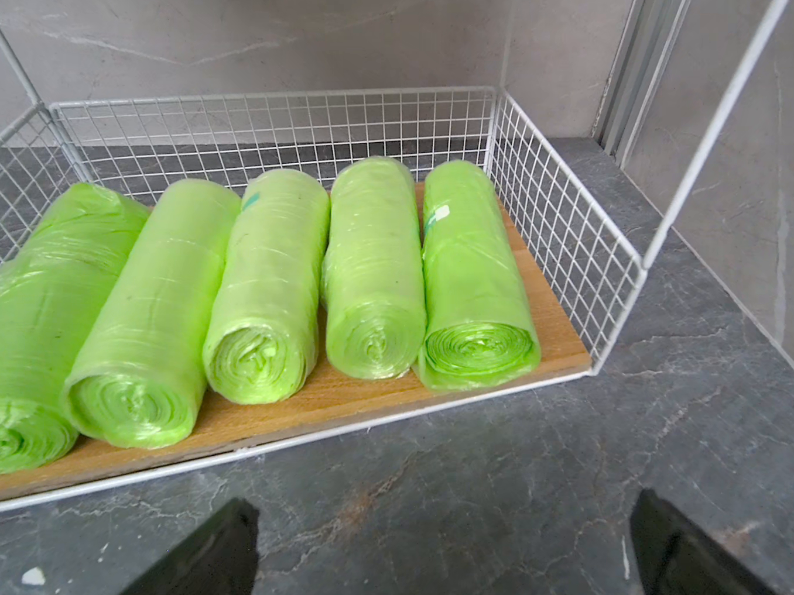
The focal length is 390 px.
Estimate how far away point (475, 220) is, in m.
0.219
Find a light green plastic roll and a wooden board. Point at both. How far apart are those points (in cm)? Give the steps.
Light green plastic roll: pixel (133, 394), depth ~ 15.4 cm
Wooden board: pixel (336, 401), depth ~ 19.6 cm
Gap in the image plane ~ 6.8 cm
Depth gap = 19.6 - 15.4 = 4.2 cm
Distance = sqrt(gap in the image plane**2 + depth gap**2) = sqrt(6.8**2 + 4.2**2) = 8.0 cm
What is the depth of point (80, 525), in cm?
16.3
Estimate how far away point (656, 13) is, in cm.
38.5
